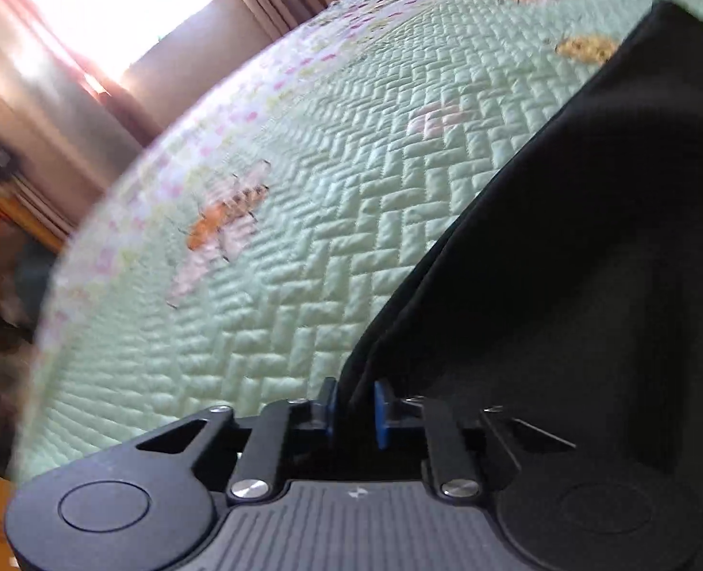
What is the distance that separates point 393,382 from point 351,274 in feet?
0.290

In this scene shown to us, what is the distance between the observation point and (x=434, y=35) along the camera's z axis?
401mm

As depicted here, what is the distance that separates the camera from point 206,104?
35.21 inches

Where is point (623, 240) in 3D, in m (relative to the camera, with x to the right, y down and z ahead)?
(0.117, -0.021, 0.122)

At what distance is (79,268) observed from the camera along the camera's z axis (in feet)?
2.172

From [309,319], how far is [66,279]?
85.7 centimetres

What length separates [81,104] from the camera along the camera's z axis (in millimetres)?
1268

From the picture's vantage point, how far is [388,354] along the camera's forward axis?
14.3 centimetres

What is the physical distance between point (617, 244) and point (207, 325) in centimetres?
26.4

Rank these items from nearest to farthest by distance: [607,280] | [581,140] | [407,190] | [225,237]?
[607,280], [581,140], [407,190], [225,237]

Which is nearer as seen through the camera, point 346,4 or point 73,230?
point 346,4

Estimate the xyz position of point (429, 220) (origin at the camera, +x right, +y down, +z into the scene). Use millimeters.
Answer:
(46, -38, 207)

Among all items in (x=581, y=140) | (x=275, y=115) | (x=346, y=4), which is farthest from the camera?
(x=346, y=4)

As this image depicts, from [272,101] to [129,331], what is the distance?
0.425 metres

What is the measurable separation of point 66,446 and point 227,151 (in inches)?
17.87

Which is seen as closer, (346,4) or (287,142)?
(287,142)

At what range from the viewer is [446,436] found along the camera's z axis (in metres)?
0.078

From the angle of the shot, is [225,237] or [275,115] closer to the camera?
[225,237]

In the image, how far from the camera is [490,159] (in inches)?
8.34

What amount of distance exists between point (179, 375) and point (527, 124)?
31.1cm

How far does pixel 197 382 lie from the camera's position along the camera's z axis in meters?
0.226

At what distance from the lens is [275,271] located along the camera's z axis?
0.249 meters

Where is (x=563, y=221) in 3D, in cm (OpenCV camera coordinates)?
(9.7, -3.0, 14.3)
